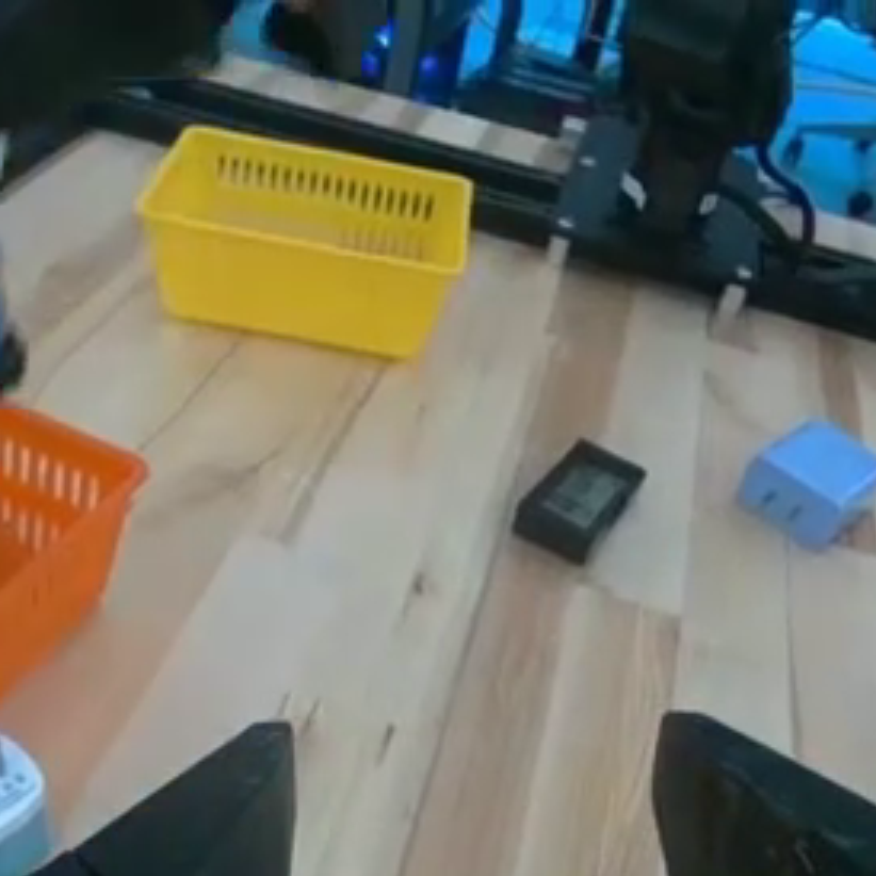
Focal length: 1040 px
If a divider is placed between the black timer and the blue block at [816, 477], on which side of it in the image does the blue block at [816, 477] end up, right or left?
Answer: right
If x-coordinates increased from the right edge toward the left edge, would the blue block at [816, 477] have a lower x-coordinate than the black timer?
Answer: yes
